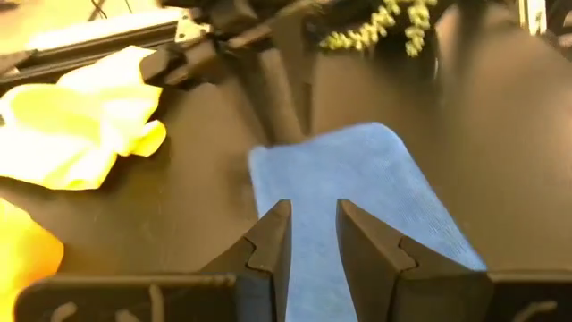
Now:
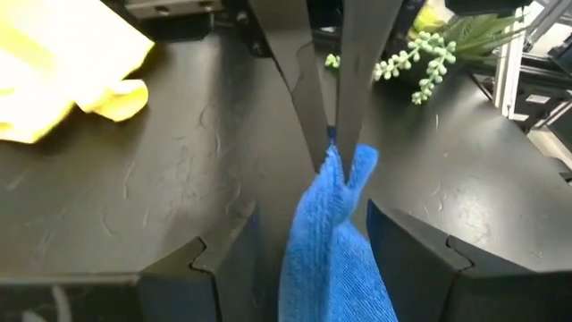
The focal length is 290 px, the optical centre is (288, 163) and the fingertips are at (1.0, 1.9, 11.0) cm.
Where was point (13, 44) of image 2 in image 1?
[70, 125]
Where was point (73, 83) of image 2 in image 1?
[112, 139]
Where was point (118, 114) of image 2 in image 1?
[148, 151]
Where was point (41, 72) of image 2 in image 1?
[91, 138]
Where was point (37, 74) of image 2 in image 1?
[90, 140]
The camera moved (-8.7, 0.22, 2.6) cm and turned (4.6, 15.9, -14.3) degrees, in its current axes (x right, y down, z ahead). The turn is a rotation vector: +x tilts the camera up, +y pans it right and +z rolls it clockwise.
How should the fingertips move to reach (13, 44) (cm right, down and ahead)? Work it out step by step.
Same point in image 1: (70, 125)
Lens distortion: small
Without the rotation = (70, 125) rotated by (-4.6, -15.9, 14.3) degrees = (-66, 61)
Disparity in x = -66 − 13 = -79 px
Pixels from centre = -66 − 288 = -354 px
Depth = (focal length × move right − pixels from centre × move ahead) ÷ disparity = (290 × (-8.7) − (-354) × 2.6) ÷ (-79) = (-2523 − (-920.4)) ÷ (-79) = -1602.6 ÷ (-79) = 20.3 cm
Right of the camera ≈ -19.4 cm
Down from the camera ≈ -8.5 cm
Offset = (right, down, depth) − fingertips = (-19.4, -8.5, 20.3) − (1.0, 1.9, 11.0) = (-20.4, -10.4, 9.3) cm
Is that point where the fingertips would close? no
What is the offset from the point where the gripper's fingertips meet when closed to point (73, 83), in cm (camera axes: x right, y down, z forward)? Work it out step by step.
Same point in image 1: (112, 139)
Lens distortion: small
Without the rotation = (112, 139) rotated by (-4.6, -15.9, 14.3) degrees = (-8, 95)
Disparity in x = -8 − 73 = -81 px
Pixels from centre = -8 − 288 = -296 px
Depth = (focal length × move right − pixels from centre × move ahead) ÷ disparity = (290 × (-8.7) − (-296) × 2.6) ÷ (-81) = (-2523 − (-769.6)) ÷ (-81) = -1753.4 ÷ (-81) = 21.6 cm
Right of the camera ≈ -16.2 cm
Down from the camera ≈ -6.1 cm
Offset = (right, down, depth) − fingertips = (-16.2, -6.1, 21.6) − (1.0, 1.9, 11.0) = (-17.2, -8.0, 10.6) cm
Is that point where the fingertips would close? no
